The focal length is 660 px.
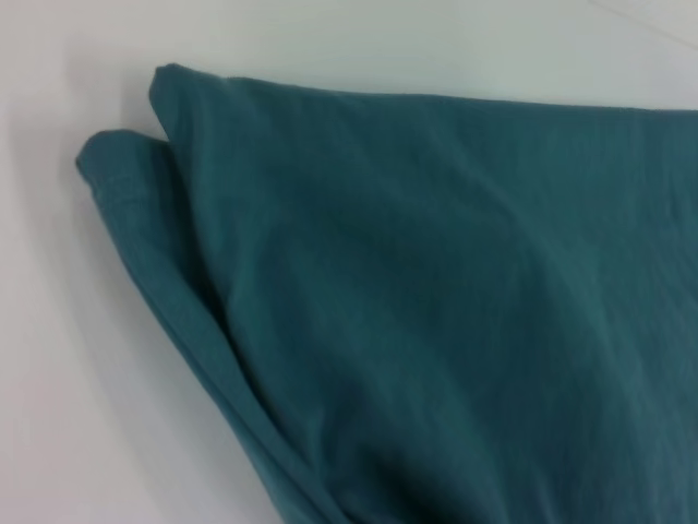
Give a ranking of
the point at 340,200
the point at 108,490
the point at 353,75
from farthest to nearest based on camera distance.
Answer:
the point at 353,75
the point at 340,200
the point at 108,490

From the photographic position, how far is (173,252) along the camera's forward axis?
0.198 metres

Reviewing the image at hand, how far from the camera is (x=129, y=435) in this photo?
0.180 metres

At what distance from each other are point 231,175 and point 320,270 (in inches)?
1.58

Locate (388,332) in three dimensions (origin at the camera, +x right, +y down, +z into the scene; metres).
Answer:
(0.015, 0.022, 0.214)

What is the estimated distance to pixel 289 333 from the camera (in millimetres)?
200

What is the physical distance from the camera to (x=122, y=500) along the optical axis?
6.87 inches

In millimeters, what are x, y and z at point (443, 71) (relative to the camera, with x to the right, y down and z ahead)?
(45, -87, 298)

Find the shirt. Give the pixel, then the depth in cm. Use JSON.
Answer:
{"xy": [436, 307], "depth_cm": 22.7}

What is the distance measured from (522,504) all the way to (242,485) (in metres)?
0.094

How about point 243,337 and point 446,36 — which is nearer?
point 243,337

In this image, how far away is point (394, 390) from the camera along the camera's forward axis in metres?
0.206

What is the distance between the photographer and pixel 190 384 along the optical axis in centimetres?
19.3

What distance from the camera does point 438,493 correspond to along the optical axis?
20.5cm

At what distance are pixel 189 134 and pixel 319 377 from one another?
0.272 ft

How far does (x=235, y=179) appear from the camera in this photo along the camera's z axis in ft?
0.669

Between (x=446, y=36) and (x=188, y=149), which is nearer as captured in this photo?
(x=188, y=149)

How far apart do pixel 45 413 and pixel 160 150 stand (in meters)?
0.083
